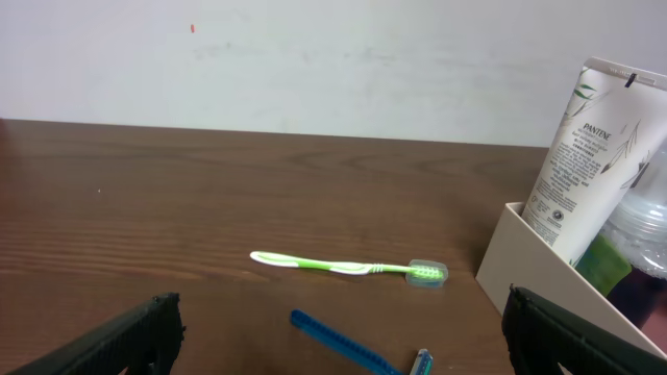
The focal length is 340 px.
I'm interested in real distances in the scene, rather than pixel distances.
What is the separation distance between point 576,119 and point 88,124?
712mm

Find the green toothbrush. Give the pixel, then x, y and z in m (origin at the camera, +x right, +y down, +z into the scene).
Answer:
(344,268), at (0.008, 0.078, 0.330)

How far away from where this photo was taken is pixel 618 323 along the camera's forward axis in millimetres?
186

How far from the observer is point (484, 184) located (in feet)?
1.649

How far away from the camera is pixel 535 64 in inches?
22.01

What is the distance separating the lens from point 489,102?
0.592 m

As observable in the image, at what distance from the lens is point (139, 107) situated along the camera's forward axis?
1.909ft

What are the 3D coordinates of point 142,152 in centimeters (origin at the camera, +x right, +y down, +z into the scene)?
(-30.0, -5.5, 51.9)

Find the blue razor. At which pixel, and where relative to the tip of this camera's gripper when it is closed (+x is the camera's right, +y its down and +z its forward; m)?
[344, 344], offset (0.007, 0.088, 0.169)

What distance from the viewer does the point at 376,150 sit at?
0.581 m

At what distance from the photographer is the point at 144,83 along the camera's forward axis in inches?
22.06

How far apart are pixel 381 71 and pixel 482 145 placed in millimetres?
236

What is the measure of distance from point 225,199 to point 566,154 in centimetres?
36.2

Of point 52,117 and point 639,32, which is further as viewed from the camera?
point 52,117

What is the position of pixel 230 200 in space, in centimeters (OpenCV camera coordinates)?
(-13.3, 1.5, 42.8)

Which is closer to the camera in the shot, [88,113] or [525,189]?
[525,189]

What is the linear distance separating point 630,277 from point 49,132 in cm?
76.8

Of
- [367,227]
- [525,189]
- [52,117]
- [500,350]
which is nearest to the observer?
[500,350]

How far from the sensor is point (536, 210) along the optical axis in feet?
0.876
